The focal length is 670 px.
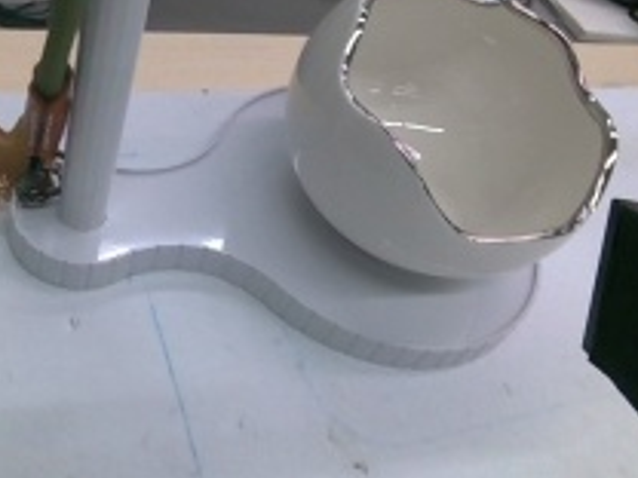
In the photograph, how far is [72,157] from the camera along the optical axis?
0.772 feet

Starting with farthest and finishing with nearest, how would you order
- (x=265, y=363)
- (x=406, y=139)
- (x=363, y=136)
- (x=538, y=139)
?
(x=406, y=139)
(x=538, y=139)
(x=265, y=363)
(x=363, y=136)

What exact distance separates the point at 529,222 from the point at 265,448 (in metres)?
0.148

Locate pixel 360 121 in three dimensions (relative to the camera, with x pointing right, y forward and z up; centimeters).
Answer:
(1.4, 24.4, 4.3)

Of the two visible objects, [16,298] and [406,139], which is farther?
[406,139]

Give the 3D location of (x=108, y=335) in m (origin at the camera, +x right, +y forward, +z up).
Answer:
(-0.082, 0.253, -0.038)

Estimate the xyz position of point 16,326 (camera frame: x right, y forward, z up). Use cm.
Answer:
(-11.5, 24.1, -3.4)

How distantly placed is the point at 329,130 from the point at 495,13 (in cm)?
10.5

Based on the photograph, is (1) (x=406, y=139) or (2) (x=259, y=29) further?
(2) (x=259, y=29)

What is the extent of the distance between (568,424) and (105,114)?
0.763ft

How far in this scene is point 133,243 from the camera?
266mm

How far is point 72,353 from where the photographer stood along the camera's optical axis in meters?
0.243

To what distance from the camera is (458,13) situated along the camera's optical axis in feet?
0.970

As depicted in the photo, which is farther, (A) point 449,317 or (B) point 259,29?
(B) point 259,29

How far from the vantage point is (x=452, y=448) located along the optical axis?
28.1cm

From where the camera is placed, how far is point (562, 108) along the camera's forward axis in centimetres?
31.3

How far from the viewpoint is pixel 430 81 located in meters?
0.330

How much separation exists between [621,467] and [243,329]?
0.166m

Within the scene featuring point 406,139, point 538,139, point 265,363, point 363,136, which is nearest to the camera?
point 363,136

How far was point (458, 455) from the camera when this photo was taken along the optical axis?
0.920ft

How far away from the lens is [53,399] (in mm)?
230

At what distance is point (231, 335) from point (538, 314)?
0.157m

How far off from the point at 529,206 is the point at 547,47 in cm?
7.1
